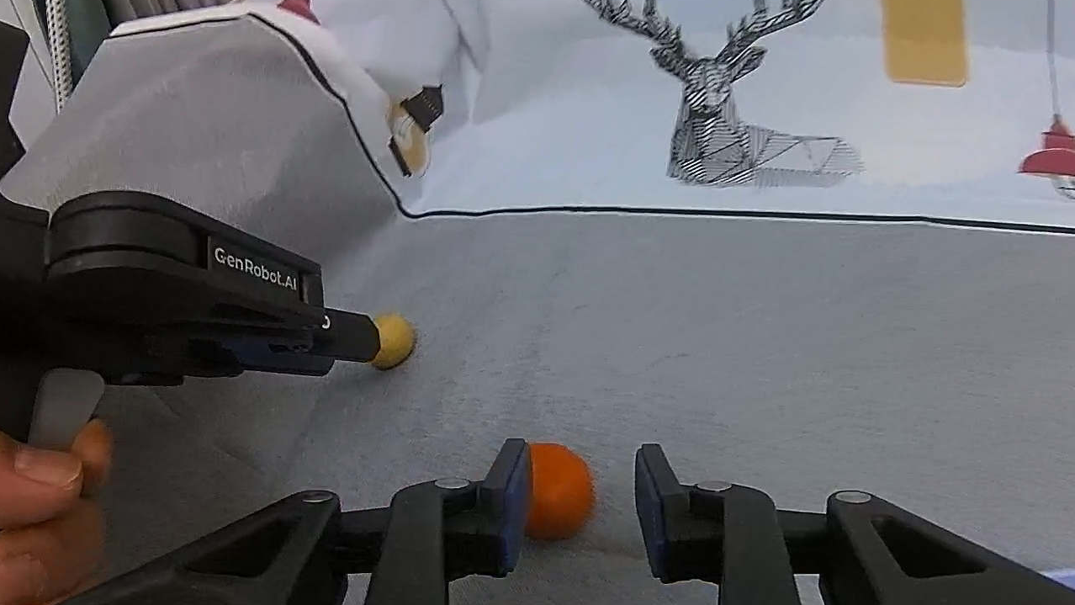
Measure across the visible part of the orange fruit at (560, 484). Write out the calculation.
True size ≈ 3.5 cm
Opposite edges: (557, 539), (563, 446)
Size in pixels = √((563 − 557)² + (539 − 446)²) = 93 px
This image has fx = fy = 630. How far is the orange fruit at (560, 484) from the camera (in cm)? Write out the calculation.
Distance from the camera = focal length × true size / size in pixels = 630 × 3.5 / 93 = 23.7 cm
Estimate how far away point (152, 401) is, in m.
0.249
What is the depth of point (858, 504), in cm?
8.9
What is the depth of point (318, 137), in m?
0.329
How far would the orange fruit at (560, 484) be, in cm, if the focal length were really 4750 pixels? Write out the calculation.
Distance from the camera = focal length × true size / size in pixels = 4750 × 3.5 / 93 = 178.8 cm
